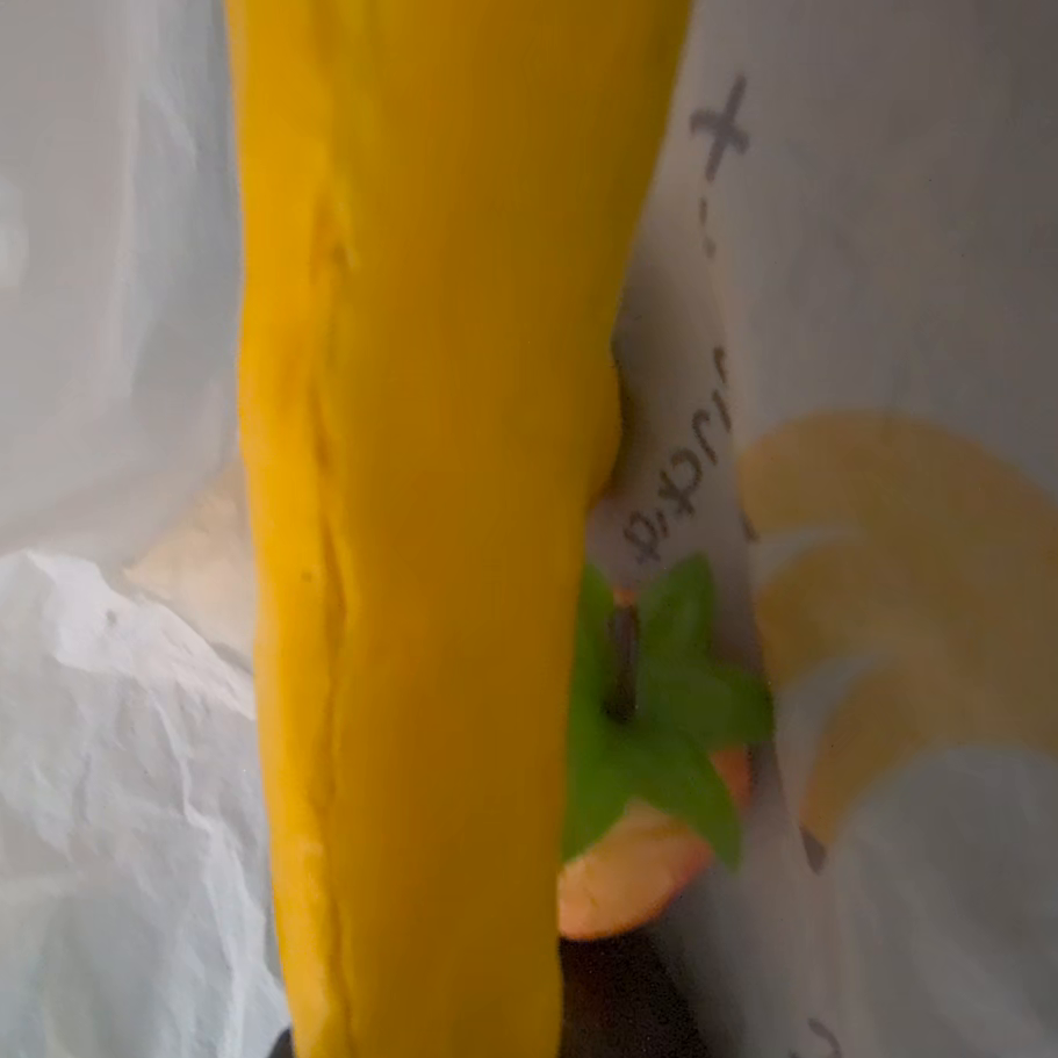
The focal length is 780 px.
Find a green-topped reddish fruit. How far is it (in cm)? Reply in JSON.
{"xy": [648, 796], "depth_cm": 12.0}
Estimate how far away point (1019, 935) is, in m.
0.098
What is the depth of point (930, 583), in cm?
9.9
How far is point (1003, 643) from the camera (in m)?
0.093
